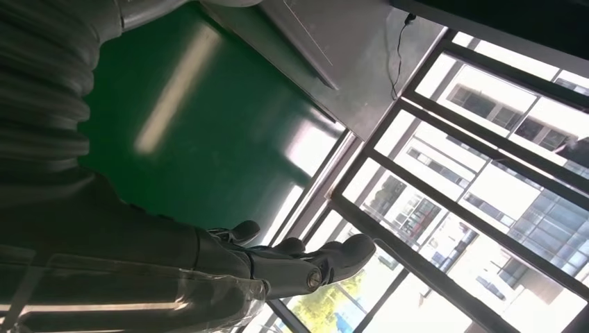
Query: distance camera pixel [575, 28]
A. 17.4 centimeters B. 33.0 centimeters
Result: B.
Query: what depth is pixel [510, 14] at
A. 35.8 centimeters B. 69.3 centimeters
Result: A.
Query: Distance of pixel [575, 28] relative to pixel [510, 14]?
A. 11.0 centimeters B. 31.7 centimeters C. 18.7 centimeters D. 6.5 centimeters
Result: D.
